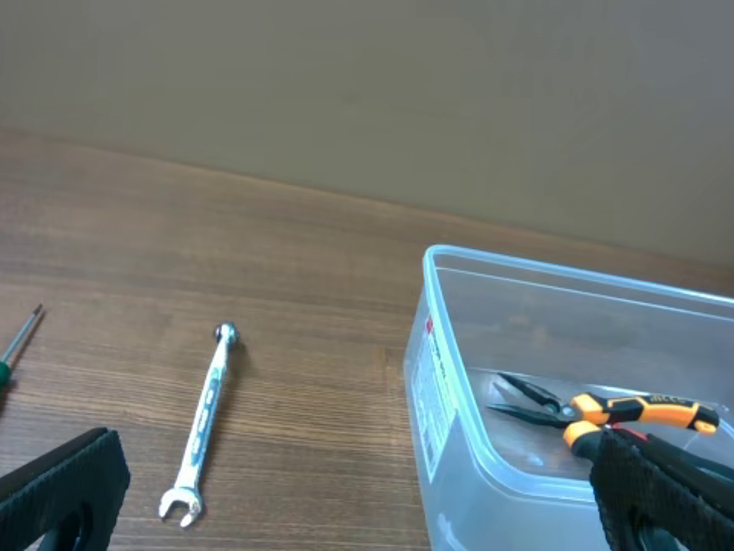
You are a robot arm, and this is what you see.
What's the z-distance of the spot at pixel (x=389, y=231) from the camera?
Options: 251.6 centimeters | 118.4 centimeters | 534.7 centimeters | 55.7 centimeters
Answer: 55.7 centimeters
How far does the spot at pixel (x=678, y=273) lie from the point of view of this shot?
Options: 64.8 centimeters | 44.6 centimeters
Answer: 64.8 centimeters
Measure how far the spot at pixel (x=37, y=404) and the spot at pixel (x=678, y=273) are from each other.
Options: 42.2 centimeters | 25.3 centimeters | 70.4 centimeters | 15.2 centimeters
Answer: 70.4 centimeters
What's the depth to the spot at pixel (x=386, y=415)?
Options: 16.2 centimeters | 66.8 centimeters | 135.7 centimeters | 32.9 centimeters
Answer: 32.9 centimeters
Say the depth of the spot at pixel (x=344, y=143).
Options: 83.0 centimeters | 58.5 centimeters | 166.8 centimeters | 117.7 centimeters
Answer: 58.5 centimeters
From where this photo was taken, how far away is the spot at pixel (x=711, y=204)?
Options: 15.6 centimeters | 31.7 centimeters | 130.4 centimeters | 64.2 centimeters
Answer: 64.2 centimeters
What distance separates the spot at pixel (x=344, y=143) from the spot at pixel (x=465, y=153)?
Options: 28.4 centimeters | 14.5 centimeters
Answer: 14.5 centimeters
